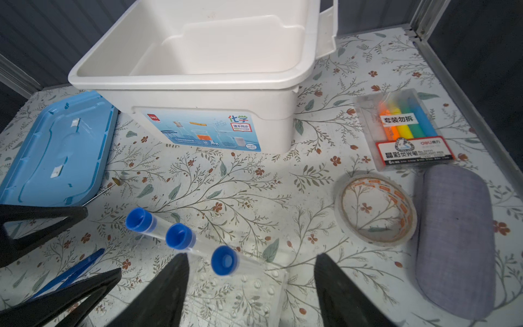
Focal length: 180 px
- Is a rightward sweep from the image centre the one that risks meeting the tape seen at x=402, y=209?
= yes
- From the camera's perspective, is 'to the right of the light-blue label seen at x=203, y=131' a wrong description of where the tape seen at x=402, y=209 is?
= no
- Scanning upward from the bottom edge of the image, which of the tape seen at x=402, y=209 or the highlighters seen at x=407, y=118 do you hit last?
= the highlighters
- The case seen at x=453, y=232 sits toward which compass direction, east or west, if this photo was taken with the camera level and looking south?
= west
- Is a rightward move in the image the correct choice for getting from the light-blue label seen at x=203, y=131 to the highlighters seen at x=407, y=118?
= yes
